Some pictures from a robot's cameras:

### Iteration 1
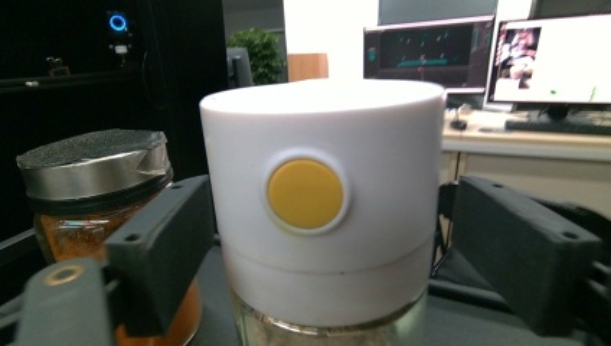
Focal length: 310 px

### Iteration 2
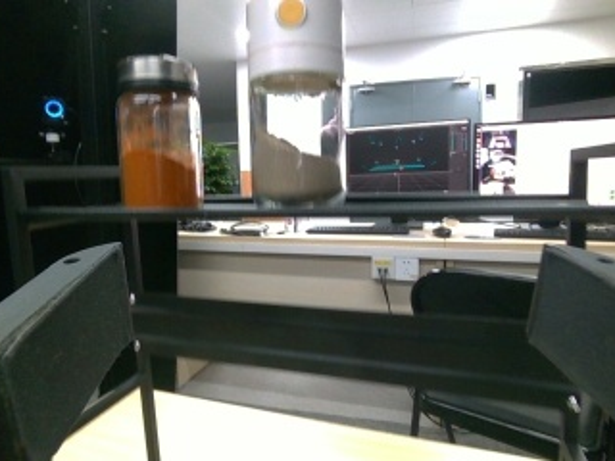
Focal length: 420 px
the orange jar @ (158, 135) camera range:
0.30m
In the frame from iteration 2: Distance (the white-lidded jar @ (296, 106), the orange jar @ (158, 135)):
0.11m
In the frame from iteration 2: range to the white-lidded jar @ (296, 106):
0.26m
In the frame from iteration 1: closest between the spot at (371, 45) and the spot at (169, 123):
The spot at (169, 123)
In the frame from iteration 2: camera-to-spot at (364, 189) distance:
1.93m
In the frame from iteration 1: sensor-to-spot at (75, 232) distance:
0.16m
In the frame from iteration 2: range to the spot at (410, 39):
3.23m
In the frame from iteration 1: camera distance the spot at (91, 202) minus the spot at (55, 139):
-0.99m
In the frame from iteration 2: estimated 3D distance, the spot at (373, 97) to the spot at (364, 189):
1.58m
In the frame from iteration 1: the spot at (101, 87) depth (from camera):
1.26m
